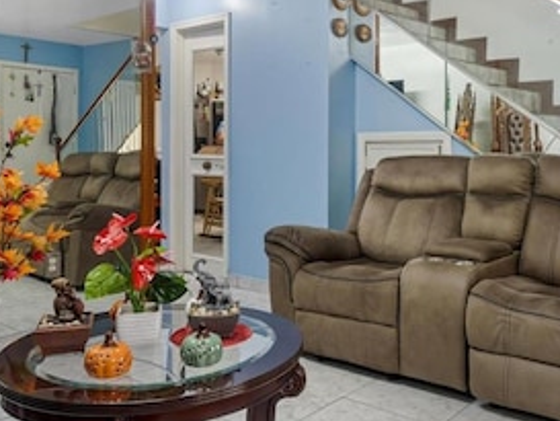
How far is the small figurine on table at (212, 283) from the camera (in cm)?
164.5
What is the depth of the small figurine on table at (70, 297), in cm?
159.5
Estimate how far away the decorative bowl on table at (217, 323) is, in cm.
162.2
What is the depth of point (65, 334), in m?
1.526
